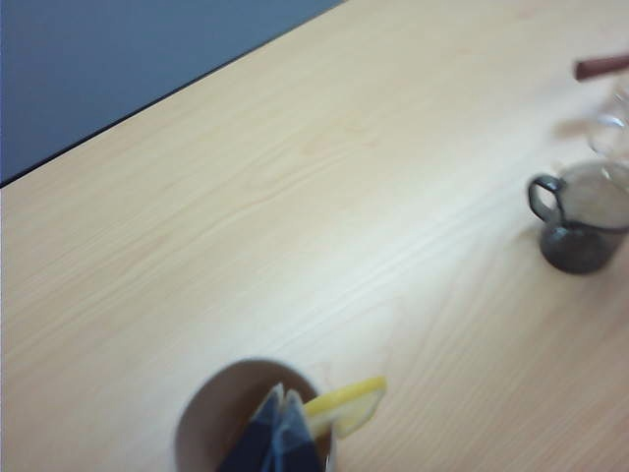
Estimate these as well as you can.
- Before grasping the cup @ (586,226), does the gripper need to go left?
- No
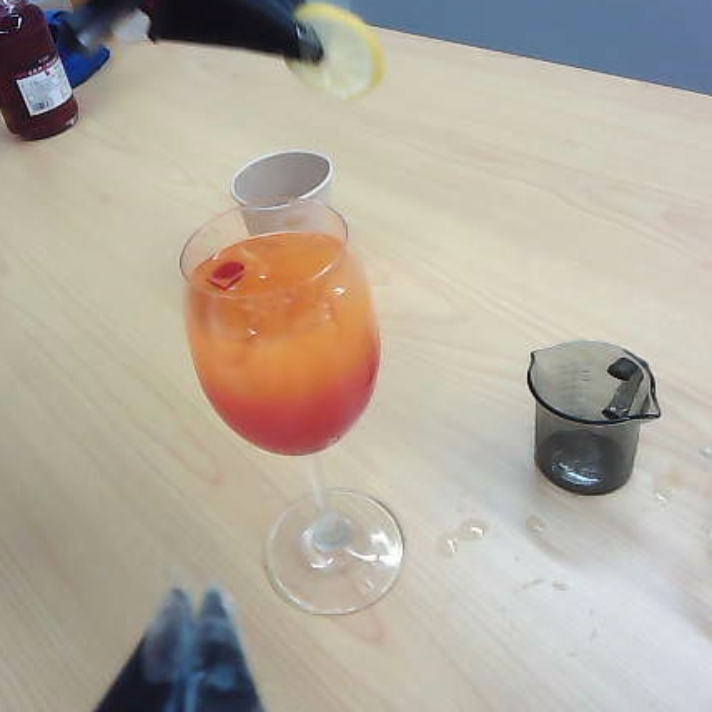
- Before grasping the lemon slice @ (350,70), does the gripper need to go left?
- No
